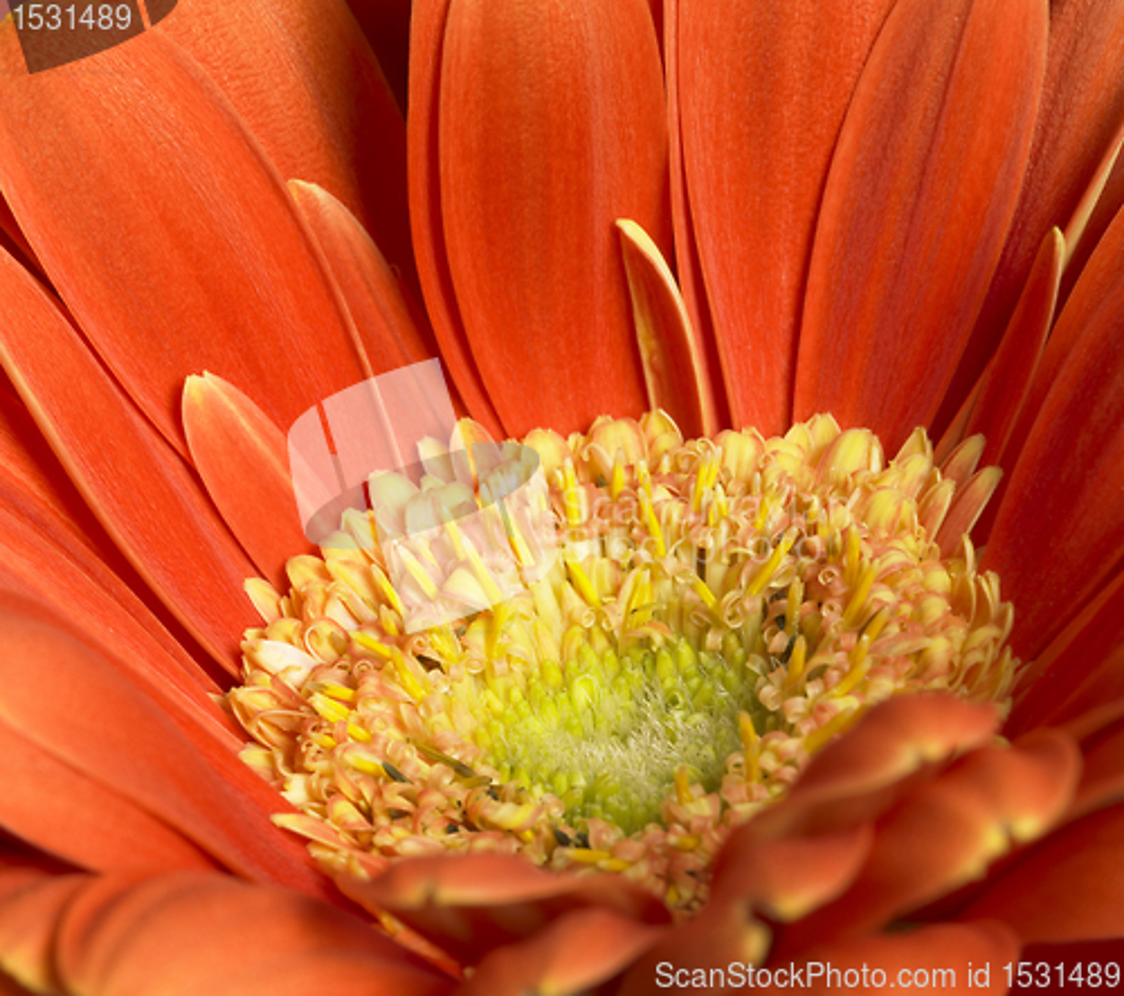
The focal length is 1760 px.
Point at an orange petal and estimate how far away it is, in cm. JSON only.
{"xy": [491, 900], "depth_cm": 6.7}
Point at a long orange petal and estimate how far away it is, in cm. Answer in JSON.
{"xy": [949, 835], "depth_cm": 6.8}
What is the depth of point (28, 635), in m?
0.074
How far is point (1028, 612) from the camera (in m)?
0.101
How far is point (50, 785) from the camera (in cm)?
7.5
